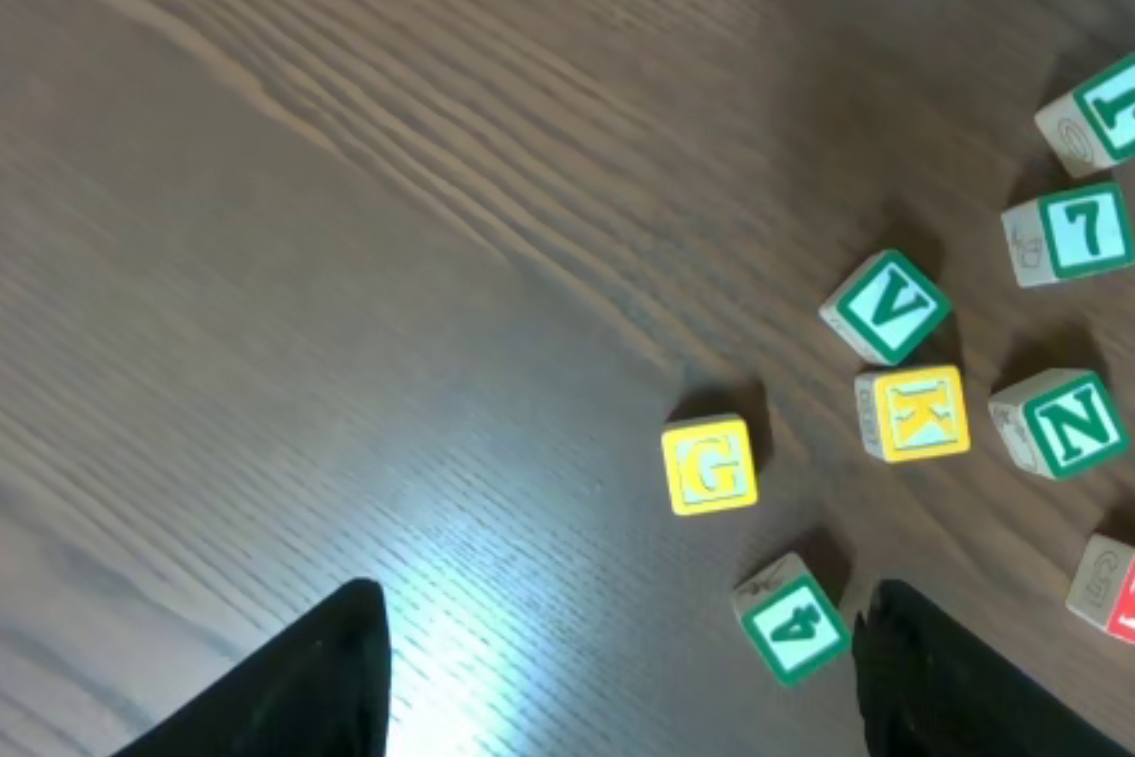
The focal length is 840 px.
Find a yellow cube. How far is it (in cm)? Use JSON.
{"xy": [709, 477], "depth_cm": 29.3}
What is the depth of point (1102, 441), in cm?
28.6
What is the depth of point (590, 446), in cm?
32.6
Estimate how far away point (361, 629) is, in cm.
8.5
